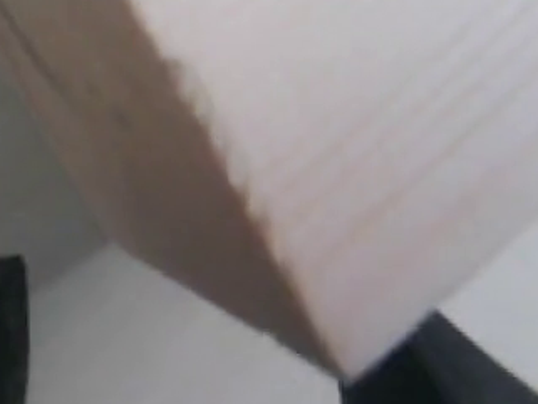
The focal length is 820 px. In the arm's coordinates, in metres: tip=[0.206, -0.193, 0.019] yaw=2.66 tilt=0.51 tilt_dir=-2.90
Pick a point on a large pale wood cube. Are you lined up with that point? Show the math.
Large pale wood cube: pixel (325, 0)
Spot straight below the gripper: (122, 269)
Error right in the picture ≈ -0.008 m (measured in the arm's xy plane; from this camera angle, the point appears right of the landing spot)
Error up in the picture ≈ 0.042 m
Picture right, in the arm's axes = (cos(yaw), sin(yaw)) = (cos(2.66), sin(2.66)) = (-0.886, 0.463)
Picture up, in the arm's axes = (-sin(yaw), cos(yaw)) = (-0.463, -0.886)
Move = error right × picture right + error up × picture up = -0.008 × (-0.886, 0.463) + 0.042 × (-0.463, -0.886) = (-0.012, -0.041) m
New position = tip + move = (0.206, -0.193) + (-0.012, -0.041) = (0.194, -0.234) m
Distance to move = √((-0.012)² + (-0.041)²) = 0.043 m
Lined up (within 0.02 m)? 0.043 ≥ 0.02, so no
